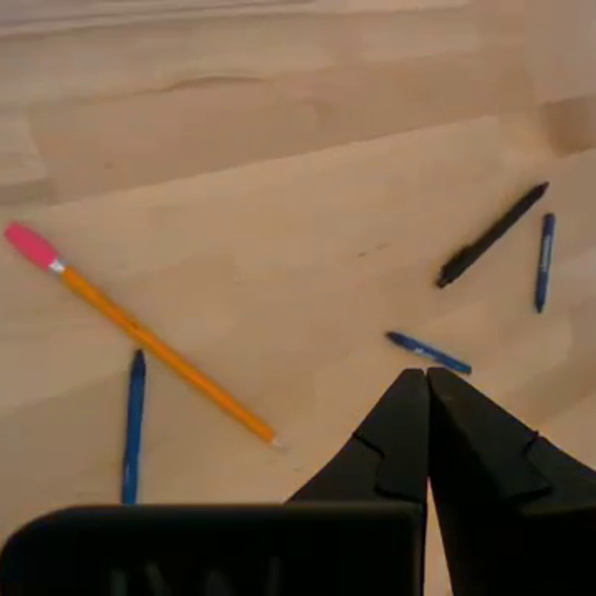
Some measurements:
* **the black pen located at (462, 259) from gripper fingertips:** 32 centimetres
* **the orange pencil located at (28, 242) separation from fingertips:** 24 centimetres
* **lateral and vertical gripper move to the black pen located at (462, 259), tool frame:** right by 6 centimetres; down by 6 centimetres
